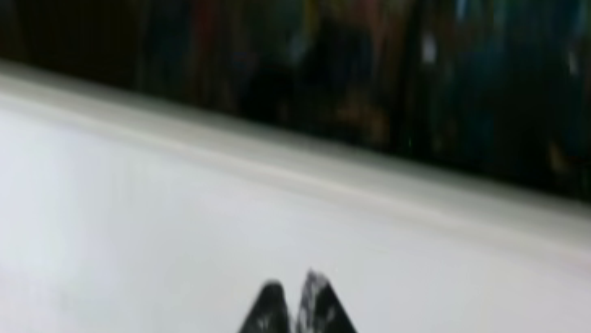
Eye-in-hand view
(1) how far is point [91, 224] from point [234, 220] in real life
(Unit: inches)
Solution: 6.9 in
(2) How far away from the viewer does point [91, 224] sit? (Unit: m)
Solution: 0.559 m
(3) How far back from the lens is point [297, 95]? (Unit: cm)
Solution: 51.7 cm
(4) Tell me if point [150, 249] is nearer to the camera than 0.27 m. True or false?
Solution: False
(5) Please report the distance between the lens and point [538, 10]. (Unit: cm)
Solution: 43.0 cm
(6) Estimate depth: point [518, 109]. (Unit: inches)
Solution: 17.7 in
